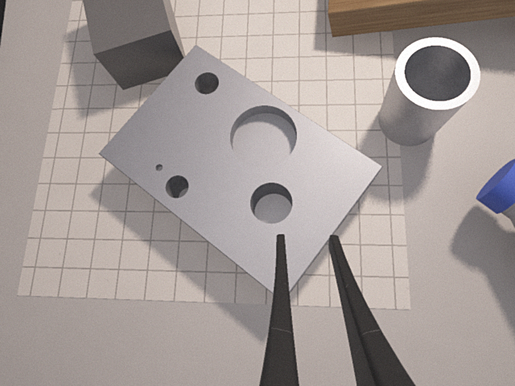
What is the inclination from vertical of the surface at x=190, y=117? Approximately 90 degrees.
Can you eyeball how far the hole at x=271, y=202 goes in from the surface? Approximately 27 millimeters.
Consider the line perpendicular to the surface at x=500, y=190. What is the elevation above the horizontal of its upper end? Approximately 49 degrees.
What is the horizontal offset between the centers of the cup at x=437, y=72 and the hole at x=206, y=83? Approximately 139 millimeters.
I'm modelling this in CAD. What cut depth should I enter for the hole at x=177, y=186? Approximately 29 millimeters.
